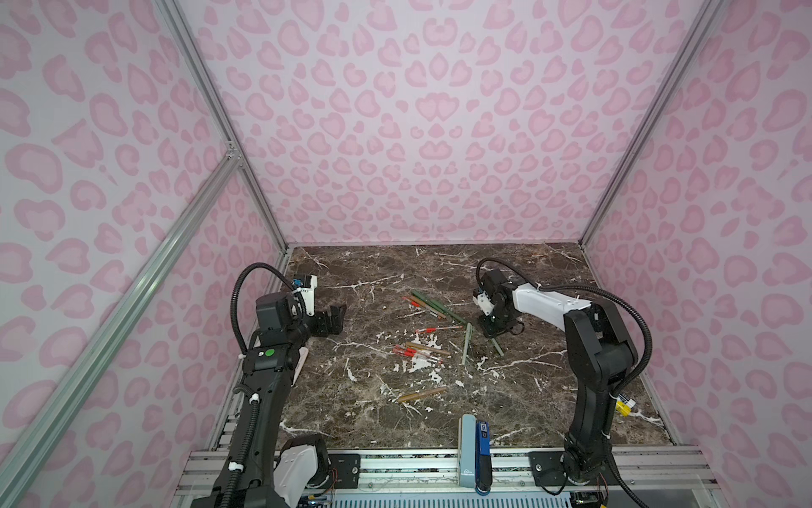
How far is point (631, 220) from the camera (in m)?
1.014
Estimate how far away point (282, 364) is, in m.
0.537
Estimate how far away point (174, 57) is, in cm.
73.0
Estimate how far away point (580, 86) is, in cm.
84.7
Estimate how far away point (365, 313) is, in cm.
104.0
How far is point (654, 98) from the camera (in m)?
0.855
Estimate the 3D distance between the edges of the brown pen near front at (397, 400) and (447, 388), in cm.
14.0
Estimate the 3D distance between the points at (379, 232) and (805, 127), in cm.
108.1
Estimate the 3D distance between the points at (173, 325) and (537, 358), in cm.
95.3
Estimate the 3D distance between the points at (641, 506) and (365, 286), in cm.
87.7
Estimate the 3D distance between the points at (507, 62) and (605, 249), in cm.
73.3
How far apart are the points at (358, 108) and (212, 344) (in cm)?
77.4
